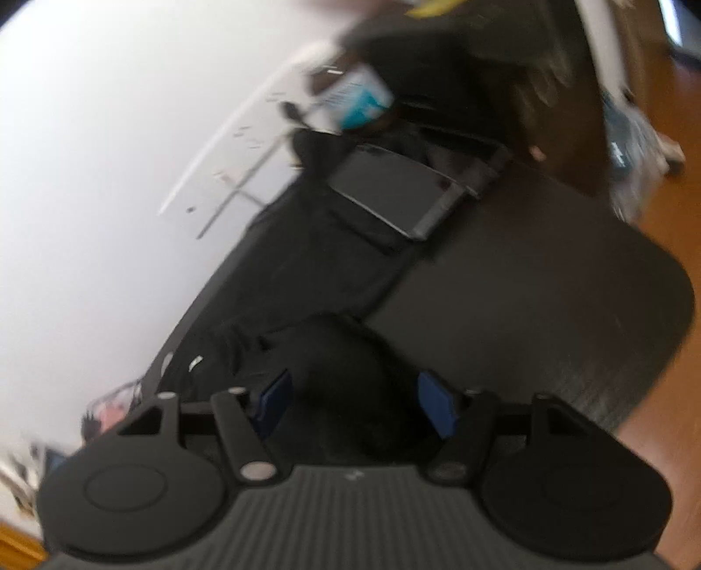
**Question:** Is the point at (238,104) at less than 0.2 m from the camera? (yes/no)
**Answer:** no

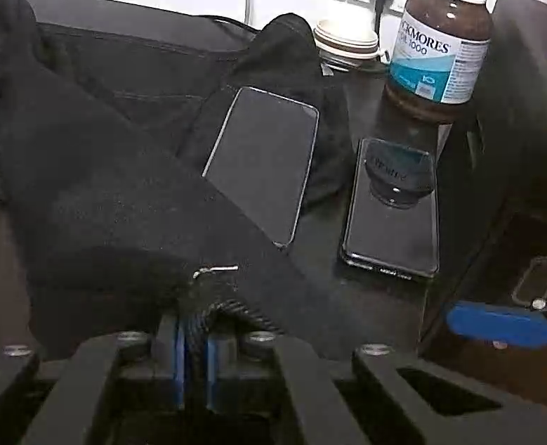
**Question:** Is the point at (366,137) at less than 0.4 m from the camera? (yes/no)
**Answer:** no

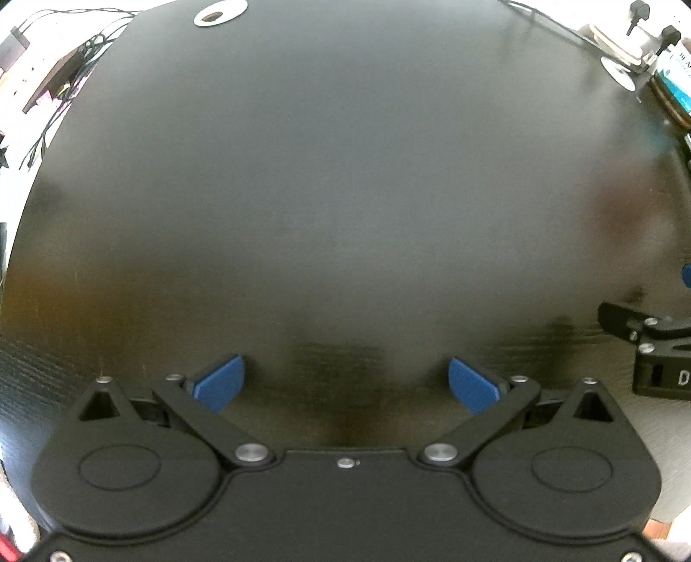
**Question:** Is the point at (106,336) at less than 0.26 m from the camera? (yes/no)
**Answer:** yes

